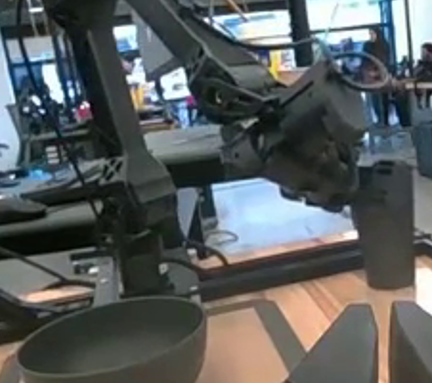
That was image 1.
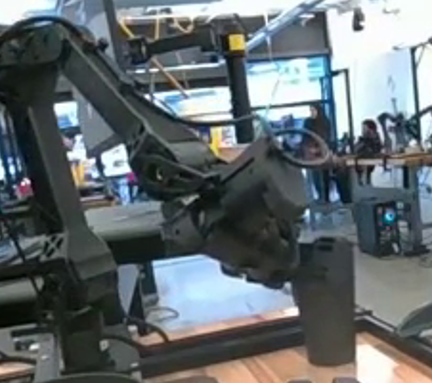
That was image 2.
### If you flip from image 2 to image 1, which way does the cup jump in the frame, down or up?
Up.

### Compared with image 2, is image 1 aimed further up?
No.

